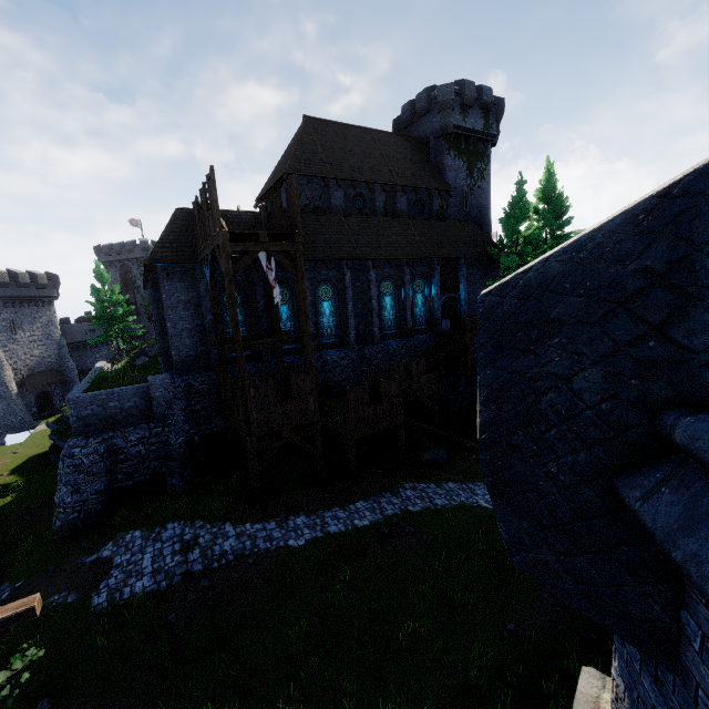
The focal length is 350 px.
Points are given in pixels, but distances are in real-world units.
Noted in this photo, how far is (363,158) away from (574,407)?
30479 millimetres

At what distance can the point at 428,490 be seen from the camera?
58.0ft

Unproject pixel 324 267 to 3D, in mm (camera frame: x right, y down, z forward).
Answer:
(-1981, -5654, 23047)

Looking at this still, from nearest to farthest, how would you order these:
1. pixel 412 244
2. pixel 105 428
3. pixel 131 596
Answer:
pixel 131 596 → pixel 105 428 → pixel 412 244

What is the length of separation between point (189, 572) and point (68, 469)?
8.49m

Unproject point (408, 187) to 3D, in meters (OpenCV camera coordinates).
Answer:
(4.45, -13.82, 29.39)

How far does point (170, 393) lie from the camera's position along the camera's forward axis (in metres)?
18.2

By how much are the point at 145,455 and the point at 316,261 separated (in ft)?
47.4

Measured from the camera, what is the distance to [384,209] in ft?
92.7

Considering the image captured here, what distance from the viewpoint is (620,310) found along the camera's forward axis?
62.4 inches

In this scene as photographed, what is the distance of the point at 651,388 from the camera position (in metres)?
1.53

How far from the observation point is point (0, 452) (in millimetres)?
32000

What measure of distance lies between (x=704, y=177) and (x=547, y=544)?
1930 millimetres

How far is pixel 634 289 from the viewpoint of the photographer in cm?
153

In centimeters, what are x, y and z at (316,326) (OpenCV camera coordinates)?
(-250, -185, 2319)

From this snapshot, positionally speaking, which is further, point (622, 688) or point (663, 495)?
point (622, 688)

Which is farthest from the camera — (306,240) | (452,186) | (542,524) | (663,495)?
(452,186)

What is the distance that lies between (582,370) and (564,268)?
52 centimetres

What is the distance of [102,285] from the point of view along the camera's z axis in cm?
3284

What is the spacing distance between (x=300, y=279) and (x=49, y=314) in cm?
4788

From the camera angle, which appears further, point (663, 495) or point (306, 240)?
point (306, 240)

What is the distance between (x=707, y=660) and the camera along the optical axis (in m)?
1.41

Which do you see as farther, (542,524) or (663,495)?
(542,524)
